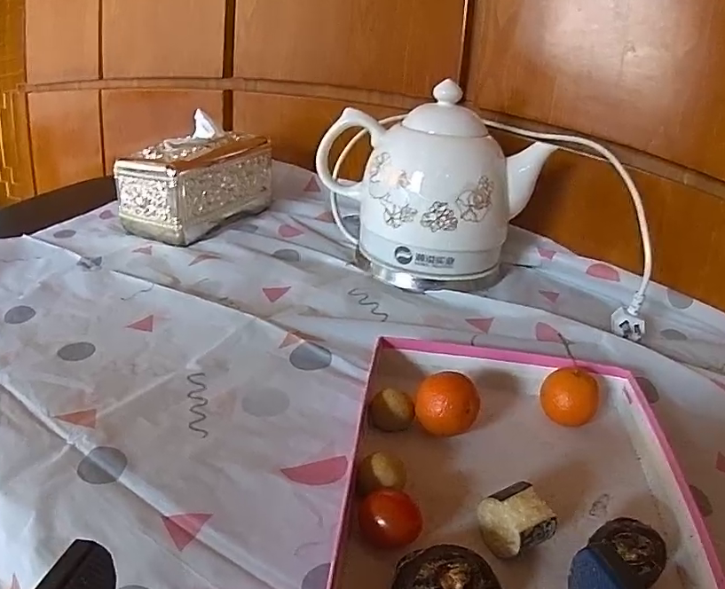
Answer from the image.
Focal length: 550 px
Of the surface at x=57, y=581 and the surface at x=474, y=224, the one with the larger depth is the surface at x=474, y=224.
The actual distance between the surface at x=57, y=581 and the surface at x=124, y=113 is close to 102.4 cm.
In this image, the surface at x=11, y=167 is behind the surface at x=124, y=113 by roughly 102.0 cm.
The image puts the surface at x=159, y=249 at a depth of 56.3 cm.
